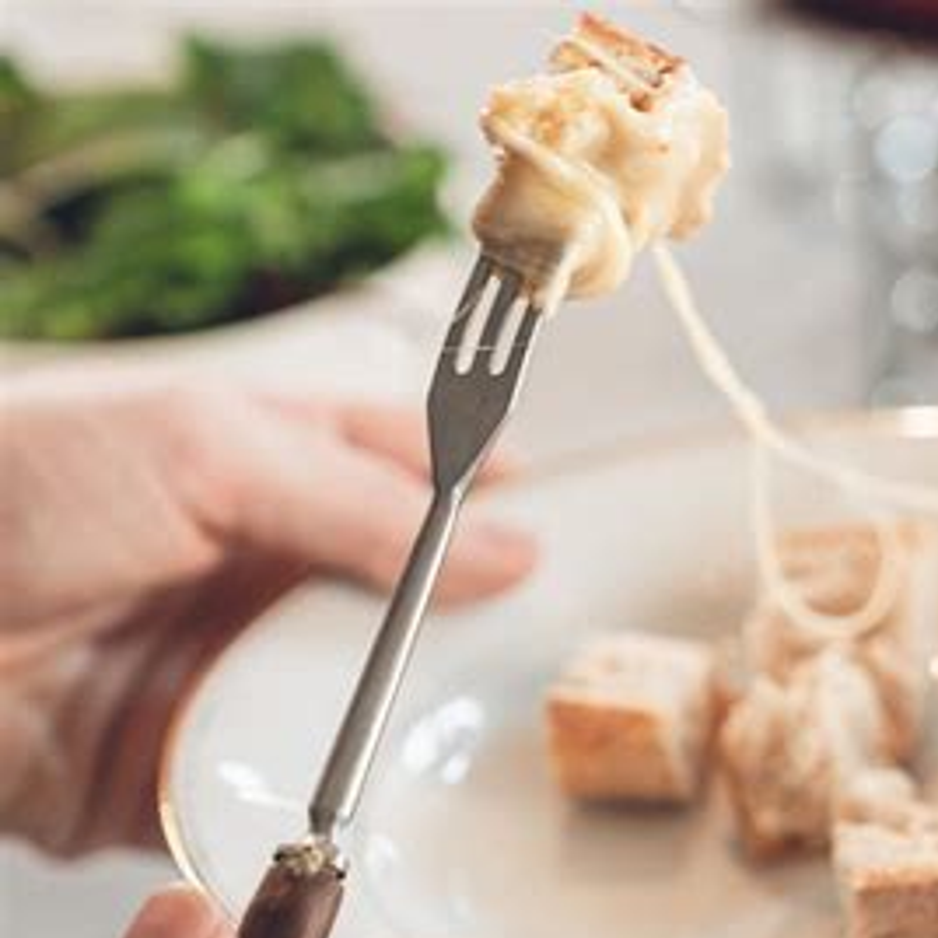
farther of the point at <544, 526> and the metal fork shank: The point at <544, 526>
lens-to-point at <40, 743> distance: 64.7 centimetres
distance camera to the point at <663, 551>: 61.8 centimetres
